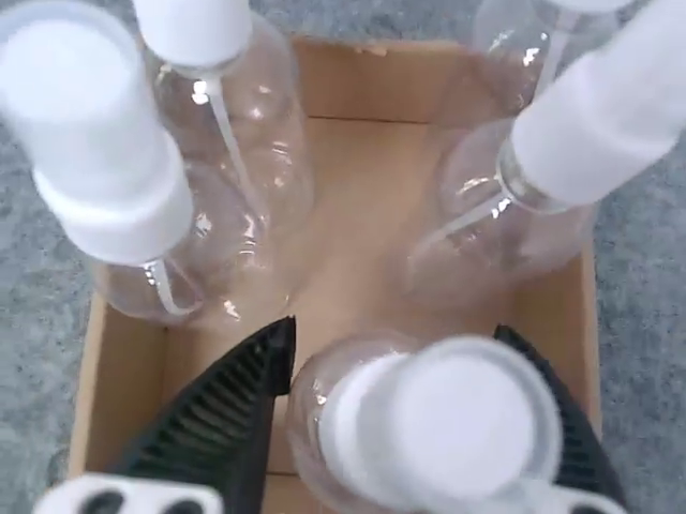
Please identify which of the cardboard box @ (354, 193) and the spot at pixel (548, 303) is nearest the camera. spot at pixel (548, 303)
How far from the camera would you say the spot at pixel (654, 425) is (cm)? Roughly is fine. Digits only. 19
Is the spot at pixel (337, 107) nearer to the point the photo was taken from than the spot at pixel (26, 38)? No.
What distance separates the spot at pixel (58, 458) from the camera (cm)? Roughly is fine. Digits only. 20
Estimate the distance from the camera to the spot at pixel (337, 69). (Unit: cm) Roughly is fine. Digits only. 19
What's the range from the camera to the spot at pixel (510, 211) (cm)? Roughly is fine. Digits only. 11
